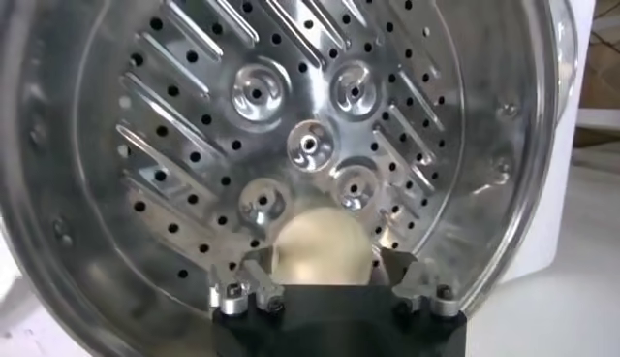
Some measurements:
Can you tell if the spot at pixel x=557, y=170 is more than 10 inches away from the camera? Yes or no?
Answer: yes
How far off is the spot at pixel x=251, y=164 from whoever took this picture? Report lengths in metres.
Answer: 0.221 metres
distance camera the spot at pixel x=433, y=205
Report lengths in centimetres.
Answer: 27.8 centimetres
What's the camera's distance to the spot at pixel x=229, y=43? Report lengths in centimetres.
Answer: 19.9 centimetres
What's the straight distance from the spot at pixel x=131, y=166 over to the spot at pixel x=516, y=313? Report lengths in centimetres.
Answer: 58.1 centimetres
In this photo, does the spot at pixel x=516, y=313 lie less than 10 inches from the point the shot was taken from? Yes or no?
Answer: no
